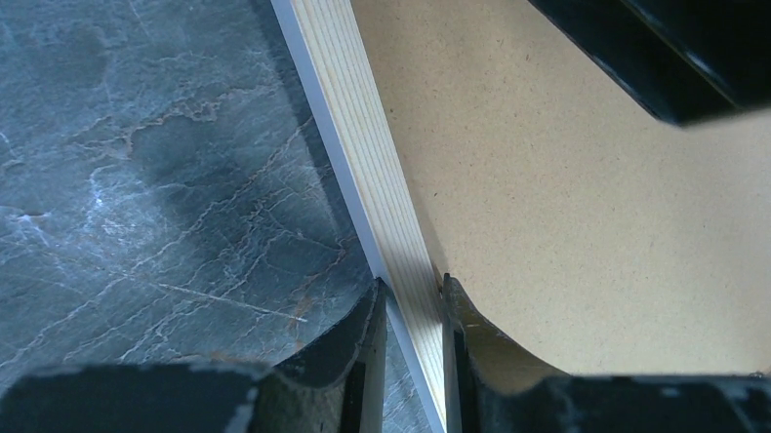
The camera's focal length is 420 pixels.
(1) How far apart are the jaw tips and the plain brown backing board at pixel (605, 216)?
Options: 6.4 inches | 4.0 inches
Solution: 4.0 inches
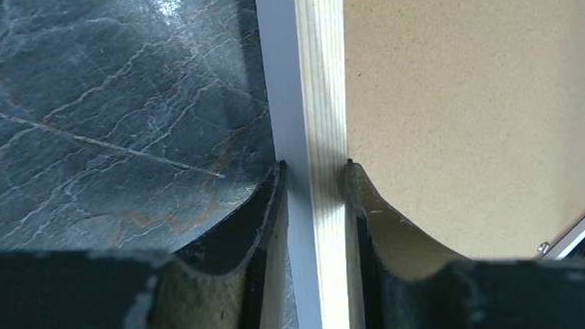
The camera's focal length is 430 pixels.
(2) How far apart are the jaw tips and the brown backing board at pixel (491, 55)?
Options: 2.3 inches | 4.2 inches
Solution: 4.2 inches
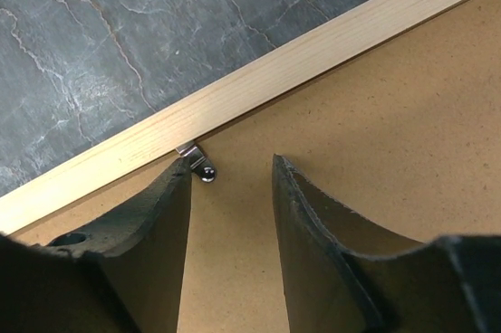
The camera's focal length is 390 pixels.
(3) How far apart are the jaw tips and the backing board at pixel (442, 81)?
Options: 5.0 inches | 3.6 inches
Solution: 3.6 inches
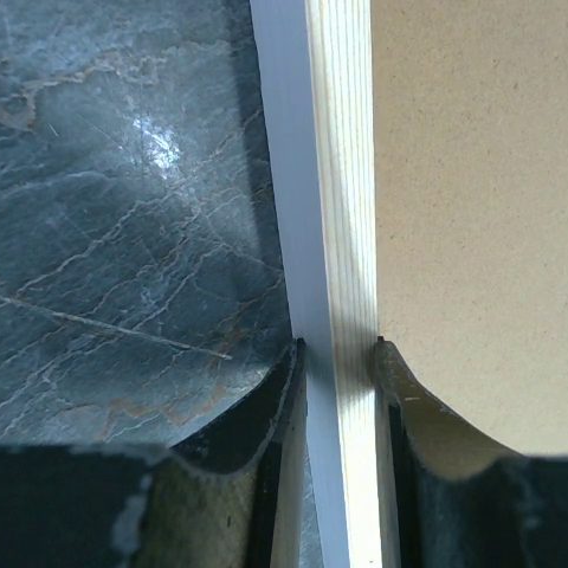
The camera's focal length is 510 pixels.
(4) How far apart are the jaw tips and the brown backing board at pixel (548, 213)?
Options: 7.8 inches | 4.2 inches
Solution: 4.2 inches
